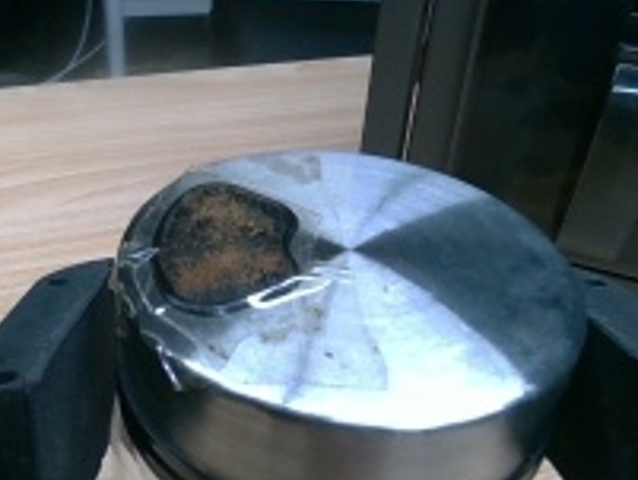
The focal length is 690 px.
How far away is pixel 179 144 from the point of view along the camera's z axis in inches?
9.57

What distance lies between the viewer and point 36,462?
0.221 feet

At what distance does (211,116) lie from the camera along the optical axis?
26.3 cm

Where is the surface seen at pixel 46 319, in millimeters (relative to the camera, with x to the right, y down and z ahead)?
(-32, 9, 78)

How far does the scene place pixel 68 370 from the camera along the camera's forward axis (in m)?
0.076

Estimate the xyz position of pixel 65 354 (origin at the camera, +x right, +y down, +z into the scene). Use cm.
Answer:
(-2.9, 1.3, 7.5)

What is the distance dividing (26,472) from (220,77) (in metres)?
0.242

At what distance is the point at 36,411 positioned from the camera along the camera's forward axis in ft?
0.218

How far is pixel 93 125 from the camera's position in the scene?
0.246 meters

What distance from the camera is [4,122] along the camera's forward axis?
240mm

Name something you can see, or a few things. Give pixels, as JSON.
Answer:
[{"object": "shiny metal lid", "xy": [369, 284]}]

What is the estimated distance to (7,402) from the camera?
0.065 meters

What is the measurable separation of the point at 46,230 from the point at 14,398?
139 millimetres
